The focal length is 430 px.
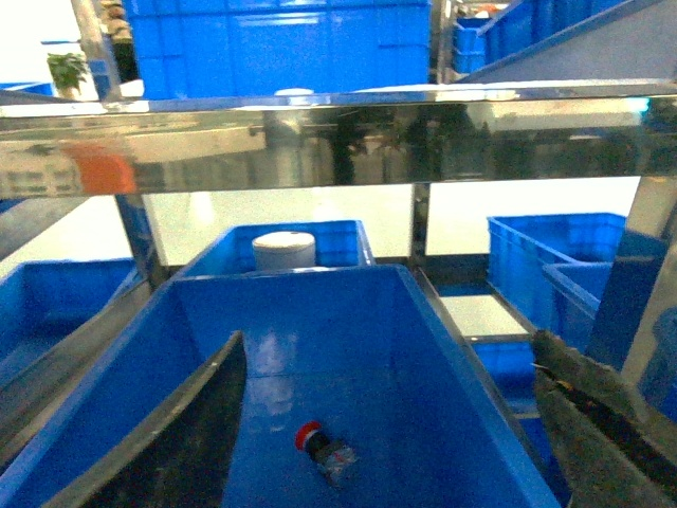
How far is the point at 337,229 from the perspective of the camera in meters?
1.041

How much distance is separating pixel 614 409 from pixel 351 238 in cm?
98.3

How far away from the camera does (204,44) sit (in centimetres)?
58.1

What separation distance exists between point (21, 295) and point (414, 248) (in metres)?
1.021

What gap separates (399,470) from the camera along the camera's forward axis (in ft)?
1.604

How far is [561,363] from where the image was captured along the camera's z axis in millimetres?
87

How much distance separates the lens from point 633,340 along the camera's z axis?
10.62 inches

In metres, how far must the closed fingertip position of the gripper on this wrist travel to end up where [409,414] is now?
0.495

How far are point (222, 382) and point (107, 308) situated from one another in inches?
34.98

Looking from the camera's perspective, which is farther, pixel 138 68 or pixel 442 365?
pixel 138 68

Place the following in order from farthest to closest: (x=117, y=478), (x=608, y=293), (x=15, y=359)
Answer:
(x=15, y=359) > (x=608, y=293) > (x=117, y=478)

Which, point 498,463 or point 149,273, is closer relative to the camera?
point 498,463

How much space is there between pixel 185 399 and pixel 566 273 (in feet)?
2.171

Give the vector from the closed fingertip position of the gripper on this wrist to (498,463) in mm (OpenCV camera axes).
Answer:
(95, 117, 195)

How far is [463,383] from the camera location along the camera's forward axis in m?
0.366

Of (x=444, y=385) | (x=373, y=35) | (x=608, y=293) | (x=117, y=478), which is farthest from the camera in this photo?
(x=373, y=35)

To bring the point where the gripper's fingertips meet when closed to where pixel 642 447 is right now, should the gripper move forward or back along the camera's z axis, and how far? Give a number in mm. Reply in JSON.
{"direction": "back", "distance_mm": 33}

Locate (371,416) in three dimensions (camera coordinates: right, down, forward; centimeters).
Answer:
(3.1, 20.8, 57.5)

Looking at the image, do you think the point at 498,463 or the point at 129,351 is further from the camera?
the point at 129,351

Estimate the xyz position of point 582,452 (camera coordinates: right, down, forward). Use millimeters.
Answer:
(45, 37, 82)

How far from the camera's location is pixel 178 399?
0.255ft

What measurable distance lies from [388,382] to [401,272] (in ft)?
0.549

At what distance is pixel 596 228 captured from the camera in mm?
1071

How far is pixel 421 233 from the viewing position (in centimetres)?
99.6

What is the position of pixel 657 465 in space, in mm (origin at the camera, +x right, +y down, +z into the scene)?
(47, 31, 65)

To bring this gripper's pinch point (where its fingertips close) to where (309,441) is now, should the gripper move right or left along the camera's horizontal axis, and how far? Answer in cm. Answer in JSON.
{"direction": "left", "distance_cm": 5.4}

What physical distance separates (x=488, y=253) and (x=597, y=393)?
3.428 ft
